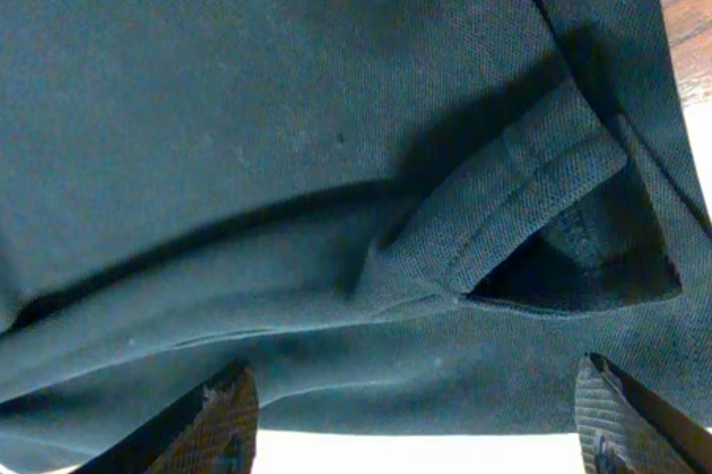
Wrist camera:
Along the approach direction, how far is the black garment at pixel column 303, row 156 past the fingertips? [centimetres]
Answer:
about 7.7 centimeters
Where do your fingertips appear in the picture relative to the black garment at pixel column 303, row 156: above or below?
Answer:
below
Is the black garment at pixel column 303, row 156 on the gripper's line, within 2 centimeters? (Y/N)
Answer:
N
